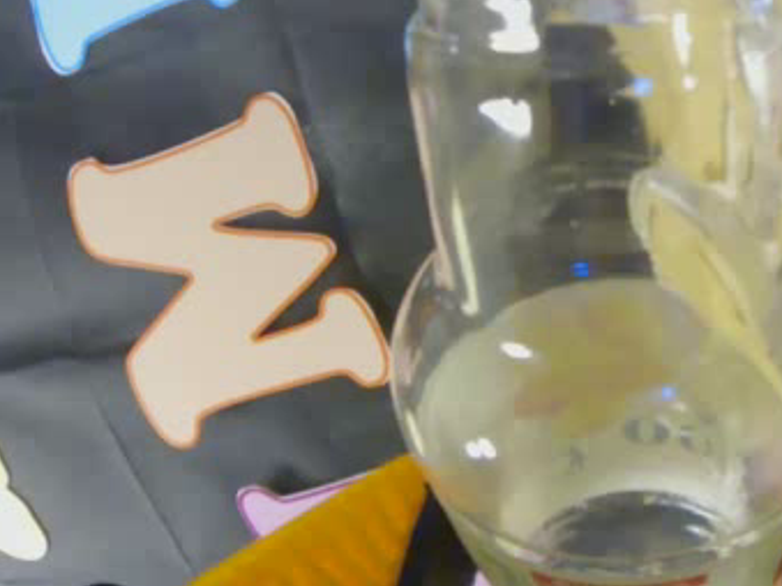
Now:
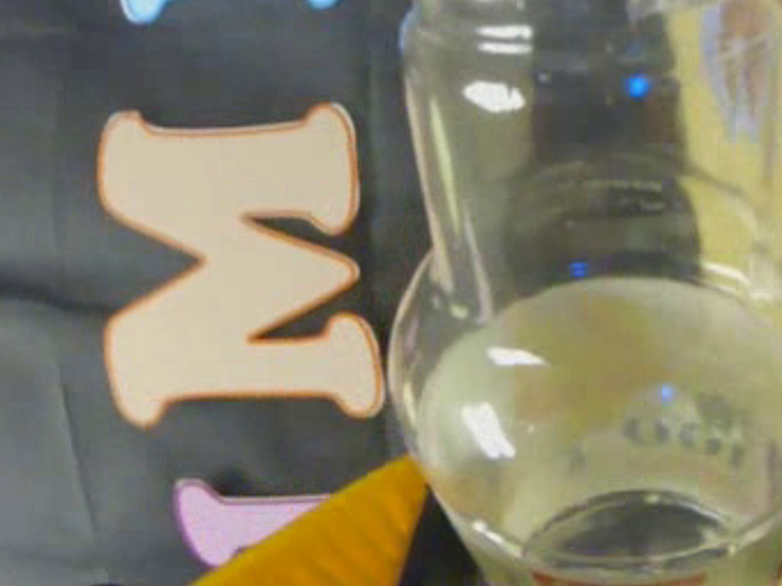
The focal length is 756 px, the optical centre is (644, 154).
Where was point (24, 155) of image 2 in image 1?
[8, 229]
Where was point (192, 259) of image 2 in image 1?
[181, 278]
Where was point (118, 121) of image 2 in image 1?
[78, 170]
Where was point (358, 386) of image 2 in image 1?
[367, 358]
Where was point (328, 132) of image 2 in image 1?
[269, 120]
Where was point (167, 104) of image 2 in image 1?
[116, 141]
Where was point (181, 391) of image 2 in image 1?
[209, 404]
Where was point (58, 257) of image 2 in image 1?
[66, 312]
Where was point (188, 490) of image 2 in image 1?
[249, 497]
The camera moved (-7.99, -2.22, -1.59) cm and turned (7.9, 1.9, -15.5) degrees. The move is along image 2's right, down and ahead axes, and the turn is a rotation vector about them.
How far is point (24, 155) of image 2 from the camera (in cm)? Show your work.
In image 1: (8, 229)
Lens distortion: too large to triangulate
Depth by eye ≈ 62.8 cm
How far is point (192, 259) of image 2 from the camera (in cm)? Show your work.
In image 1: (181, 278)
Lens distortion: too large to triangulate
Depth by eye ≈ 64.5 cm
